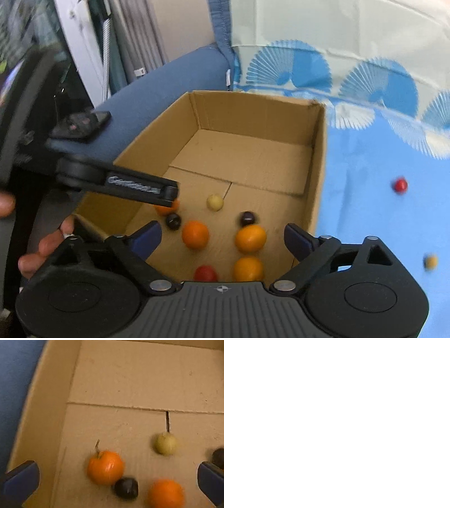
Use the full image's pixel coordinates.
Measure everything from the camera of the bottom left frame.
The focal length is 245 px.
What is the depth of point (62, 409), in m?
0.30
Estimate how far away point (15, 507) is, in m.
0.07
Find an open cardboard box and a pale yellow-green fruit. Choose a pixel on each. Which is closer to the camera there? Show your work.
Open cardboard box: at (48, 395), depth: about 24.9 cm
Pale yellow-green fruit: at (164, 443), depth: about 27.6 cm
Depths: 24.9 < 27.6
Closer to the camera: open cardboard box
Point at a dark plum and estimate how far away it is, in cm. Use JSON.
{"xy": [126, 487], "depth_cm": 23.8}
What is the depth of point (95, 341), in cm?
38.7
